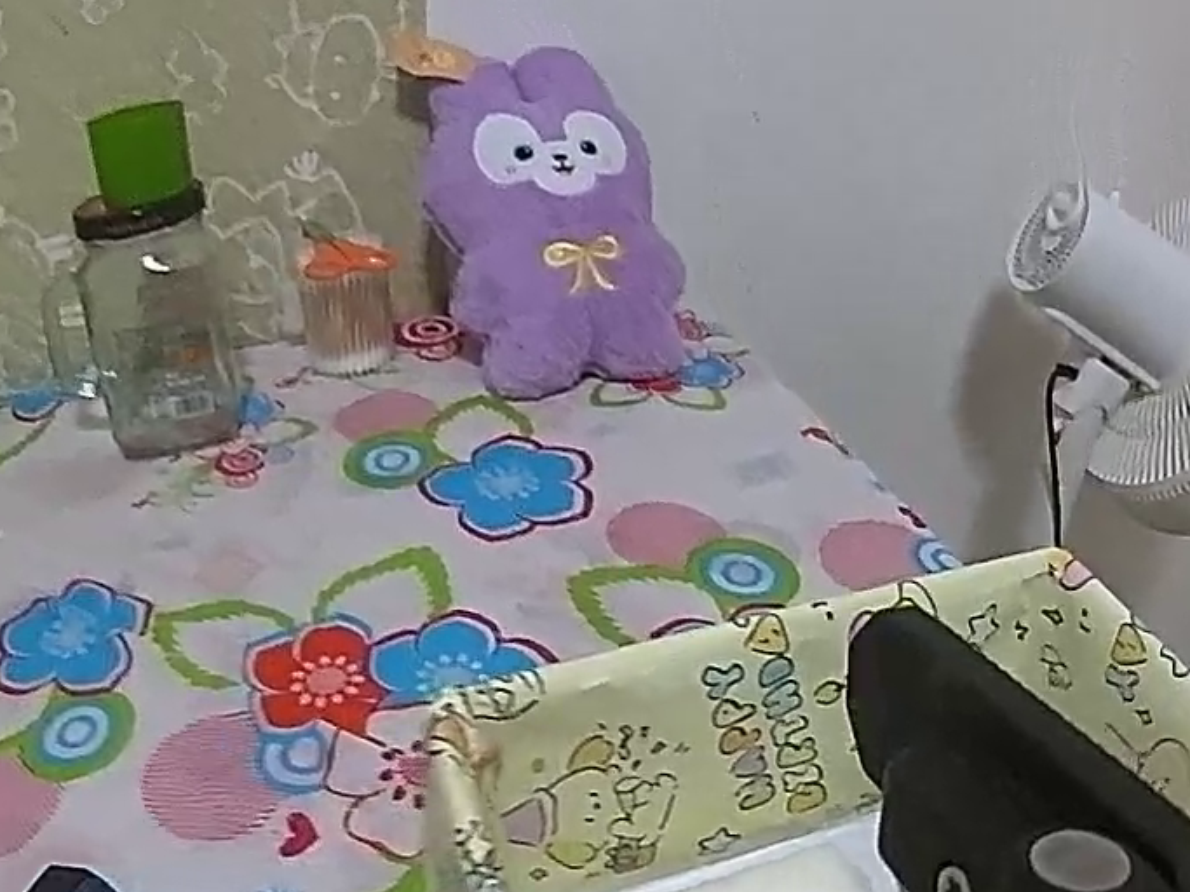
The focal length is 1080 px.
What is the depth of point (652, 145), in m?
0.684
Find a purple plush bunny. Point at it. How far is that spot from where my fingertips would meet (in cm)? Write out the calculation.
Where the fingertips would meet: pixel (544, 856), depth ≈ 13.1 cm
Purple plush bunny: pixel (539, 173), depth ≈ 57.2 cm
Forward = object depth - fingertip depth = 57.2 - 13.1 = 44.1 cm
Right of the fingertips ≈ -0.4 cm
Down from the fingertips ≈ -26.0 cm
Straight-line distance = √(forward² + right² + down²) = √(44.1² + (-0.4)² + (-26.0)²) = 51.2 cm
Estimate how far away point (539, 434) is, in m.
0.561
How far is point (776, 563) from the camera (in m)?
0.459
